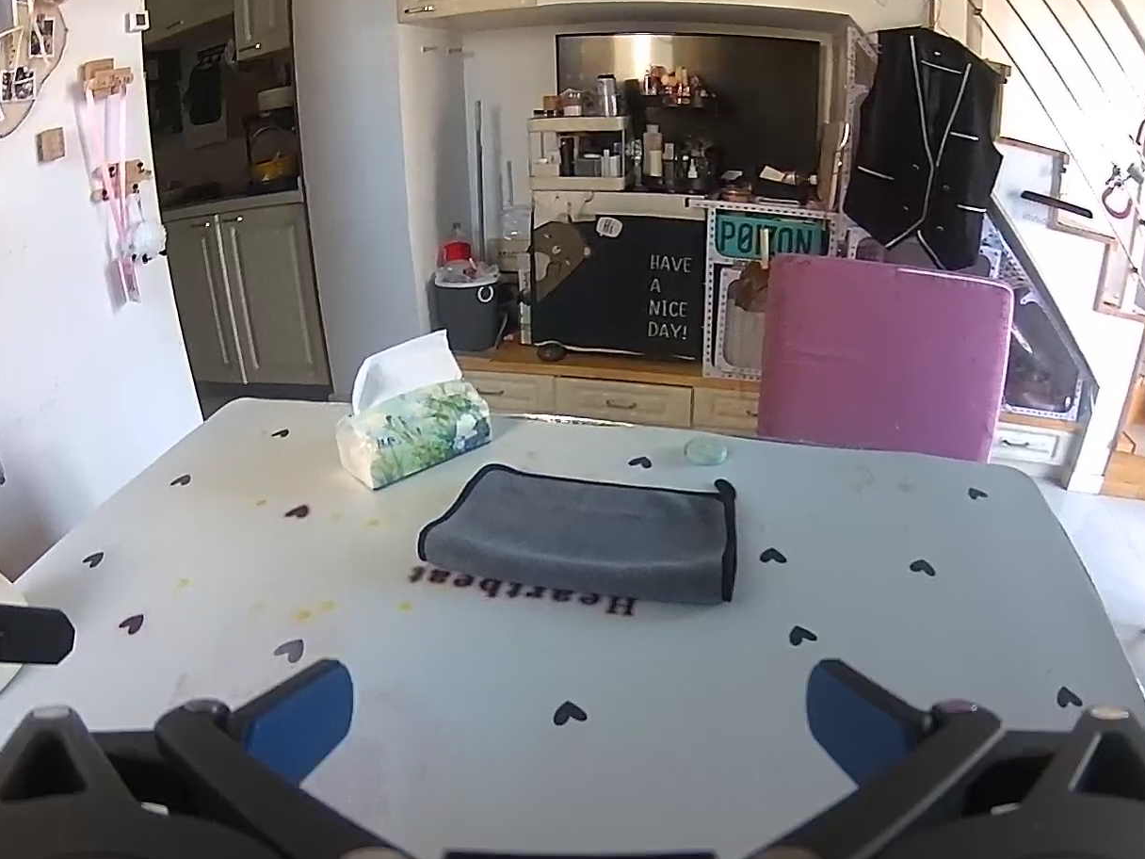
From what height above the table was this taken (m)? 0.415 m
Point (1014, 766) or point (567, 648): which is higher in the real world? Point (1014, 766)
